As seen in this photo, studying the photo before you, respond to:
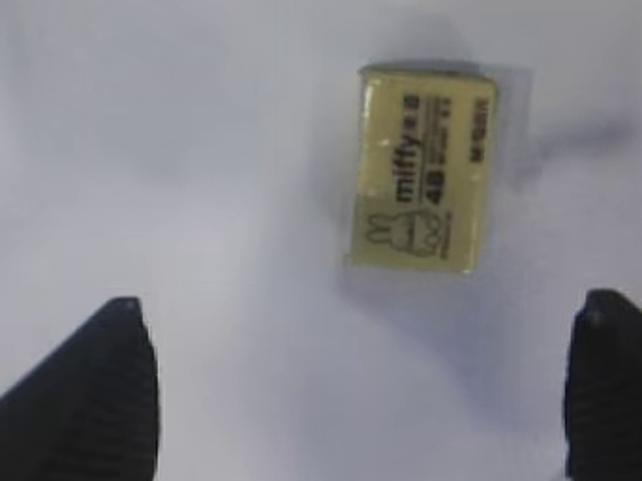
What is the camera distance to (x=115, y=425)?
0.344ft

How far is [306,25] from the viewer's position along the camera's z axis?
153mm

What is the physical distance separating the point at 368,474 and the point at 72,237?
6.9 centimetres

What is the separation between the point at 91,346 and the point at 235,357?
69 millimetres

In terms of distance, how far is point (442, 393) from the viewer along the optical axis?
0.563ft

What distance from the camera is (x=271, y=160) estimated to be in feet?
0.53

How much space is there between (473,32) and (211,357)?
2.94 inches

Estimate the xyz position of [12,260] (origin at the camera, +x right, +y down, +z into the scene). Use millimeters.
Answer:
(-55, 3, 168)

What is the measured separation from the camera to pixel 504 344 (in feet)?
0.55

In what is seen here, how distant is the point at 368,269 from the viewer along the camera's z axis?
0.17m

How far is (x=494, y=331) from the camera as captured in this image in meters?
0.17

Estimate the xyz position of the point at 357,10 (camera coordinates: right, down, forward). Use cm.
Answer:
(0.6, -3.9, 15.2)

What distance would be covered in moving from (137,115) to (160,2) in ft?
0.07

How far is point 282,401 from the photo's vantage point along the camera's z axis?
6.83 inches

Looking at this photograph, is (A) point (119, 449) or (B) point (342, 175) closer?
(A) point (119, 449)

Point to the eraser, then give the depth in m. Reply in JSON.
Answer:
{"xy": [419, 166], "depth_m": 0.147}

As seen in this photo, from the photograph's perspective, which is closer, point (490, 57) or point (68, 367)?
point (68, 367)

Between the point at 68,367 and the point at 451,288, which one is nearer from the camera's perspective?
the point at 68,367
